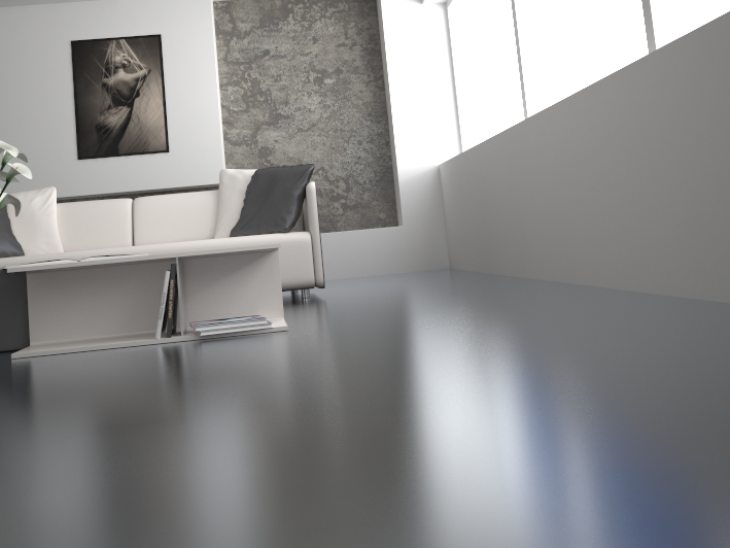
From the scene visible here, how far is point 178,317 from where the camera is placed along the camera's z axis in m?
3.57

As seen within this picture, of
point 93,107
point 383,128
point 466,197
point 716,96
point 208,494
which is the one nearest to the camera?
point 208,494

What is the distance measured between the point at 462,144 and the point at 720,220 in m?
4.81

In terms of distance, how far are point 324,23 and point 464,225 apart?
235cm

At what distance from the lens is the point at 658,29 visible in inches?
142

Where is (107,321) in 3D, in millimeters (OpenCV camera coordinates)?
(-990, 181, 3531)

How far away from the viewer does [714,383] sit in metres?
1.61

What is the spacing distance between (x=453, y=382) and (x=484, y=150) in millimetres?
4223

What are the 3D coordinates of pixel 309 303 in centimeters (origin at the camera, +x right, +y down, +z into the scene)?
(-29, 15, 478)

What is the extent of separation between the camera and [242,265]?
359 centimetres

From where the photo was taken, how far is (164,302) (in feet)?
10.8

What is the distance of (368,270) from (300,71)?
72.2 inches

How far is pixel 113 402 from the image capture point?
6.63 feet

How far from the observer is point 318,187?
783 centimetres

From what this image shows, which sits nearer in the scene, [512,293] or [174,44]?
[512,293]

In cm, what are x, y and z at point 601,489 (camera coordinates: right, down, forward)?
(26, 24, 106)

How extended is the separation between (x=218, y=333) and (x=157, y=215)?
2.56 meters

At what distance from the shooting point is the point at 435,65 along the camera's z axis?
25.0 feet

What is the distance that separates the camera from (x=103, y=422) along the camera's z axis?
5.82ft

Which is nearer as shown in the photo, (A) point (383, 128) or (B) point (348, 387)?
(B) point (348, 387)

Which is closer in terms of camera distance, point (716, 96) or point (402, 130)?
point (716, 96)

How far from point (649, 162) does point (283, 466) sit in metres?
2.45

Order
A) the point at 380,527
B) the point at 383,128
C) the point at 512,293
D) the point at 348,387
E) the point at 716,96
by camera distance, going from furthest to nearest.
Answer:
the point at 383,128
the point at 512,293
the point at 716,96
the point at 348,387
the point at 380,527
